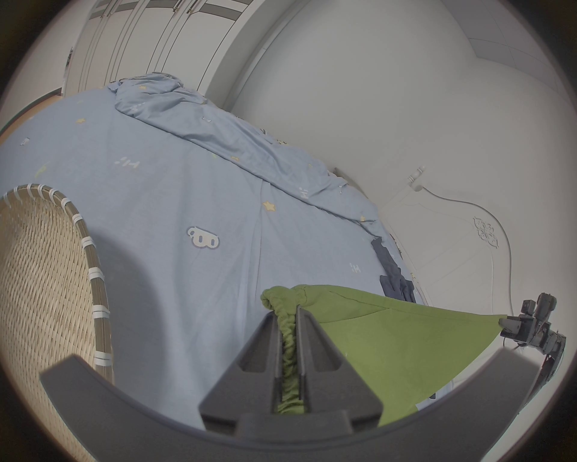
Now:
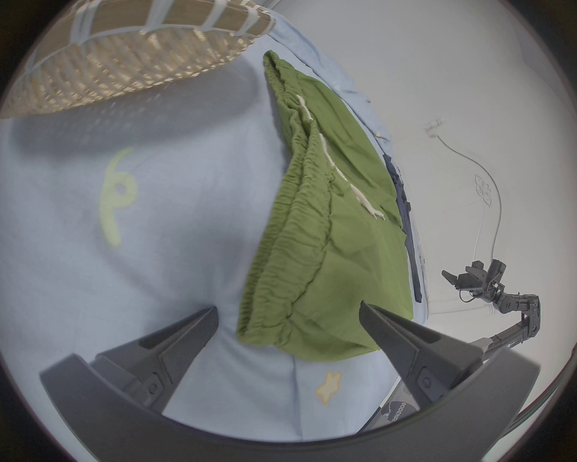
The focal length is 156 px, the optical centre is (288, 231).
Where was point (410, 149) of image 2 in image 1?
[399, 210]
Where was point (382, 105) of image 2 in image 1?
[361, 168]
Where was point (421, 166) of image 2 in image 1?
[414, 226]
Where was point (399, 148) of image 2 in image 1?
[388, 211]
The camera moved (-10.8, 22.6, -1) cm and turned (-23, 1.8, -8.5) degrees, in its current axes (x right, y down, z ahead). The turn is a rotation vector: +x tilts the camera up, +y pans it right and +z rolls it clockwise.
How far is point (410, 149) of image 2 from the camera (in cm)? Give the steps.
Match in image 1: (399, 210)
Lens distortion: too large to triangulate
Estimated depth ~ 98.8 cm
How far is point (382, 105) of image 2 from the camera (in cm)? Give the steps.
Match in image 1: (361, 168)
Lens distortion: too large to triangulate
Estimated depth ~ 122.0 cm
